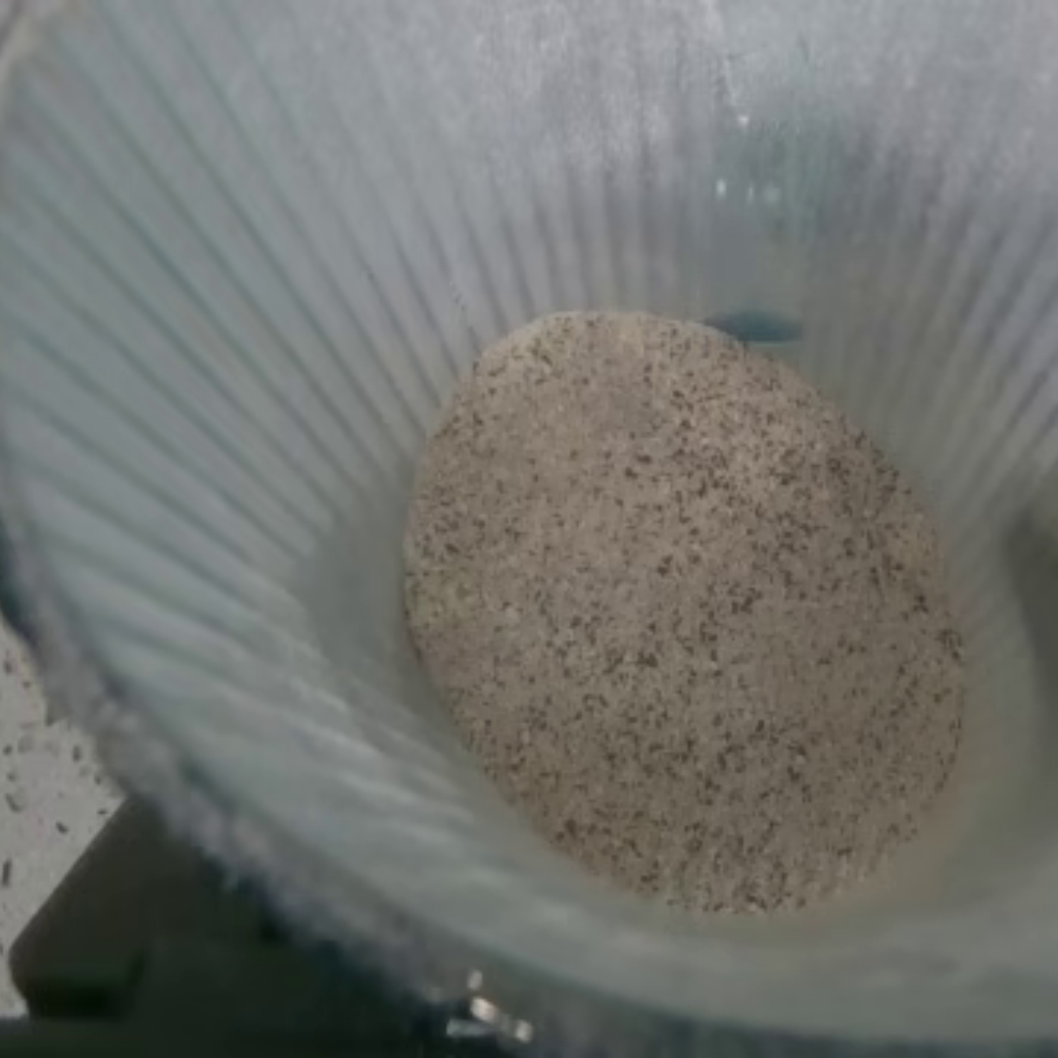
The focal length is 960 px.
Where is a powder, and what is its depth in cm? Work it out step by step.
Position in the image: (692, 645)
Endpoints: (466, 377), (895, 845)
Apparent span = sqrt((895 - 466)^2 + (845 - 377)^2) = 635 px
True span: about 9.5 cm
Distance = focal length * true span / apparent span = 960 * 9.5 / 635 = 14.4 cm
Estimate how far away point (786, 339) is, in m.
0.155
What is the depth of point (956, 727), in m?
0.142
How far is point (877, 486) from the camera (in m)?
0.153
